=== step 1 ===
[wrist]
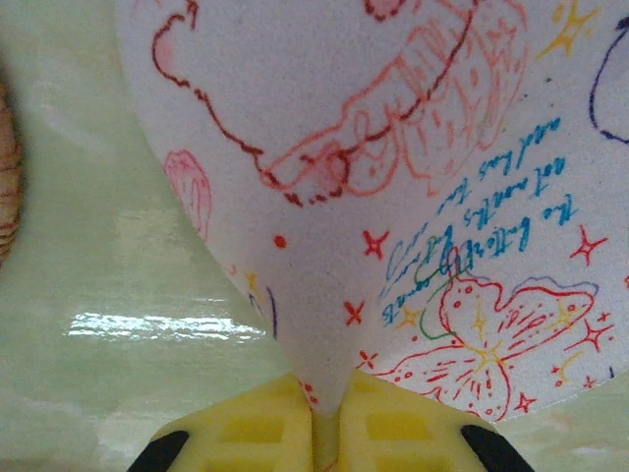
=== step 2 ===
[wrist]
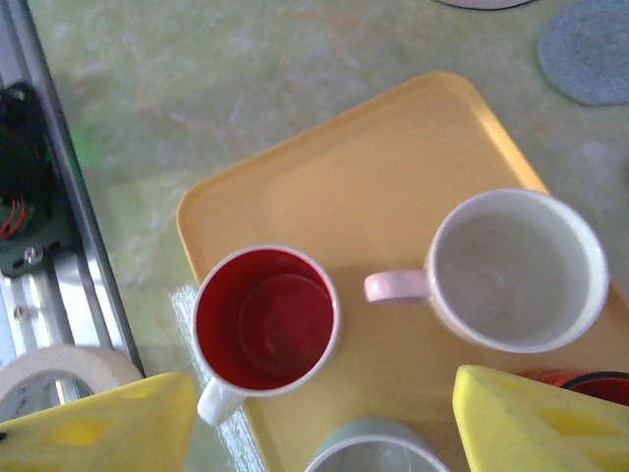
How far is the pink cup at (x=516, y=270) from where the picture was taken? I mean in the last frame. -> 0.257m
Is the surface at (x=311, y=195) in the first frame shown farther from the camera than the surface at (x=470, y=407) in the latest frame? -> nope
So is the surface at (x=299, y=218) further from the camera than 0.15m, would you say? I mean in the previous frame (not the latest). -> nope
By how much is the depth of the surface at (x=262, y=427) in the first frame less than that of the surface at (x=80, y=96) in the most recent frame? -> 0.309m
